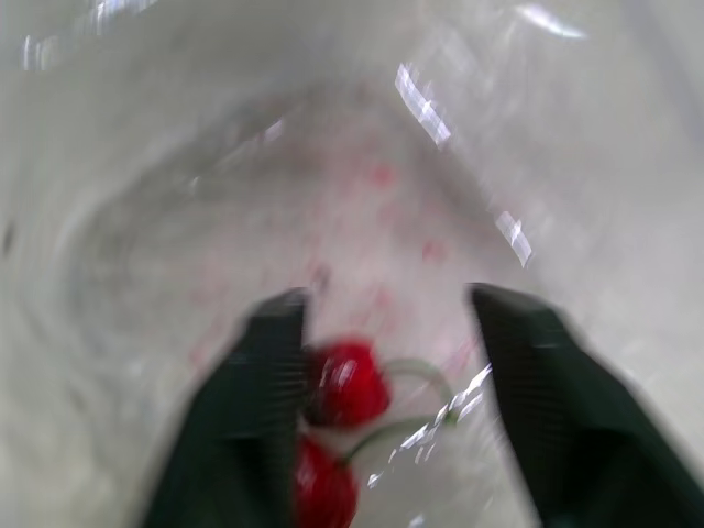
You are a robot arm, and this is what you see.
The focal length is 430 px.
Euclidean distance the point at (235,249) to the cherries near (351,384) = 58 mm
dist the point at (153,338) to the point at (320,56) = 107 mm
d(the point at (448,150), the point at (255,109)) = 67 mm
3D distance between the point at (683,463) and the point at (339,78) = 134 mm
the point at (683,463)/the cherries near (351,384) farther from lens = the cherries near (351,384)
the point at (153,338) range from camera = 140 mm
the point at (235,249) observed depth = 143 mm
